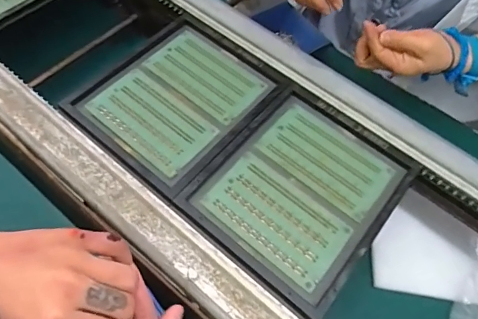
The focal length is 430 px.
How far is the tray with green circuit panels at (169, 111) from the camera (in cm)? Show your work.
Opposite edges: (116, 154), (223, 49)
Real size ~ 18.2 cm
Apparent size = sqrt((223 - 116)**2 + (154 - 49)**2) = 150 px
Depth = focal length * real size / apparent size = 430 * 18.2 / 150 = 52.2 cm
